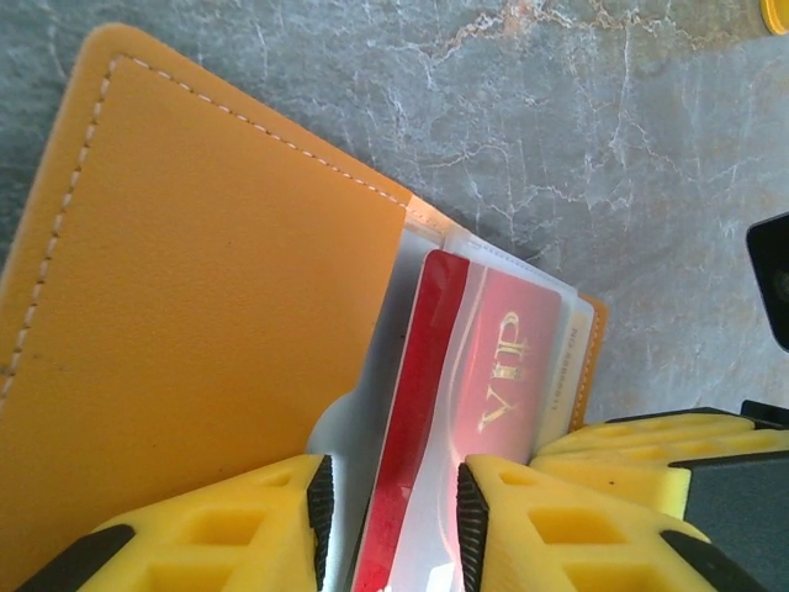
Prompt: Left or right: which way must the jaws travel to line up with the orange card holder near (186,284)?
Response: Left.

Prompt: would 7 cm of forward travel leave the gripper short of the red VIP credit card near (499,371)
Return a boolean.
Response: False

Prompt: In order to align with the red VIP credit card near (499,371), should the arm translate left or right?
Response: Right.

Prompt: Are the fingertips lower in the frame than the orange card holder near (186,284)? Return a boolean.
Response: True.

